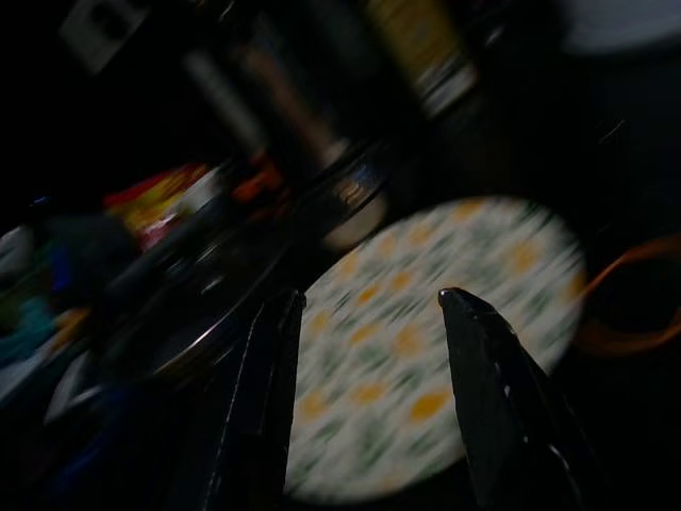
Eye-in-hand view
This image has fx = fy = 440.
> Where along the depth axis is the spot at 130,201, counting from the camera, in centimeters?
Its depth is about 64.5 centimeters.
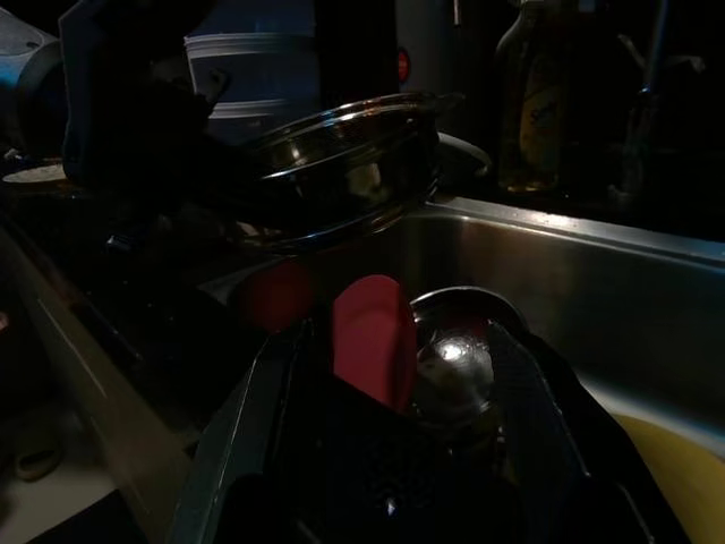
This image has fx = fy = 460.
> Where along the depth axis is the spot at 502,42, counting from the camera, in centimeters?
Its depth is about 50.4 centimeters.
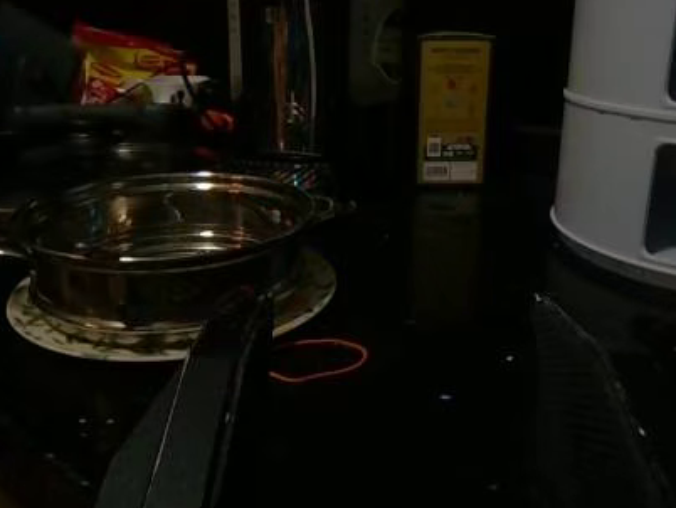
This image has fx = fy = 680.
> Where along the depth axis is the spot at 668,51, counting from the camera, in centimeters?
Its depth is about 39.3 centimeters.
